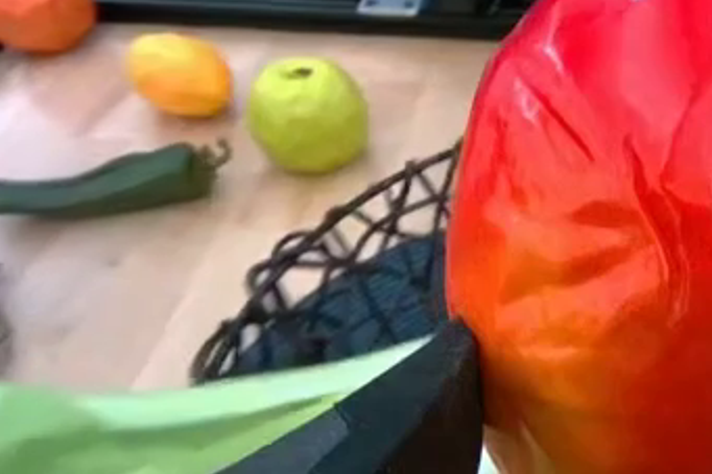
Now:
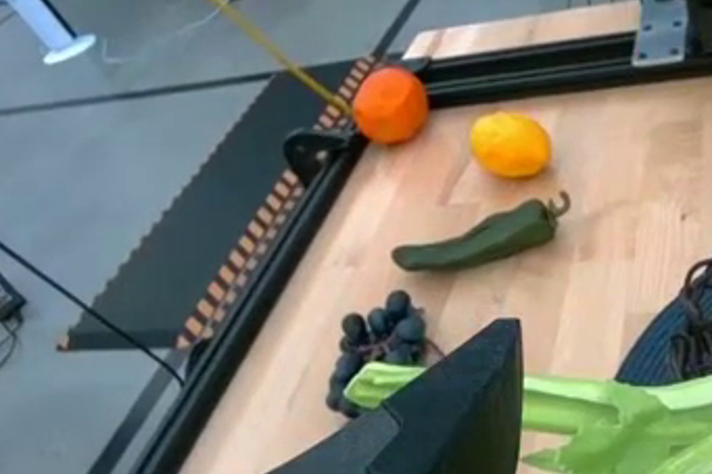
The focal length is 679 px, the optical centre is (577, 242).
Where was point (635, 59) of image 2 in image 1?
[362, 5]
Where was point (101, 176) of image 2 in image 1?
out of view
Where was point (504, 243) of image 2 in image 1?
[131, 192]
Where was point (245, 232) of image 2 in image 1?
out of view
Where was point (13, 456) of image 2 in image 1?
out of view
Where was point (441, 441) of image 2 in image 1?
on the gripper
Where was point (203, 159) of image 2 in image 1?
out of view
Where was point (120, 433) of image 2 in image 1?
out of view
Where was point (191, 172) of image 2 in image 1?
out of view
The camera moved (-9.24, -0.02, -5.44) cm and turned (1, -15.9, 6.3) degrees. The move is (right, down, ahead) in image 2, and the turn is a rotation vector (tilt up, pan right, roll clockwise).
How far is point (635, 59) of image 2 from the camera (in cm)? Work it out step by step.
In image 1: (362, 5)
Lens distortion: small
Without the rotation = (362, 5) rotated by (-1, 15.9, -6.3) degrees = (535, 43)
Parallax in x = 535 - 635 = -100 px
Pixels from centre = 535 - 577 = -42 px
Depth = (focal length * move right - pixels from centre * move ahead) / parallax = (679 * (-9.24) - (-42) * (-5.44)) / (-100) = (-6273.96 - 228.48) / (-100) = -6502.44 / (-100) = 65.0 cm
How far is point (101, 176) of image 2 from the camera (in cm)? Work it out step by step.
In image 1: out of view, so can't triangulate
Depth ~ 267.9 cm
